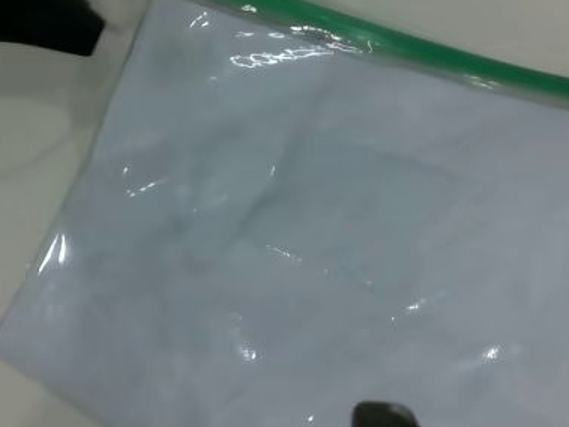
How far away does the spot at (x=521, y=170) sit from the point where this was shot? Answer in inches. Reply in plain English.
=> The spot at (x=521, y=170) sits 15.4 inches from the camera.
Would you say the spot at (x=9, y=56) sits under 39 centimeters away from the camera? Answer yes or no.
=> No
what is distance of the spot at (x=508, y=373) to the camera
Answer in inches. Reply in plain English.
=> The spot at (x=508, y=373) has a depth from the camera of 14.3 inches.
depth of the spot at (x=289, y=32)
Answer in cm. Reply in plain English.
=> The distance from the camera to the spot at (x=289, y=32) is 45.2 centimeters.
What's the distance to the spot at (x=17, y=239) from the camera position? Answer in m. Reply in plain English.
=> The camera is separated from the spot at (x=17, y=239) by 0.504 meters.
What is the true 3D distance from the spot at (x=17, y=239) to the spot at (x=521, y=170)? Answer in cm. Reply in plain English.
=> The straight-line distance between the spot at (x=17, y=239) and the spot at (x=521, y=170) is 27.5 centimeters.
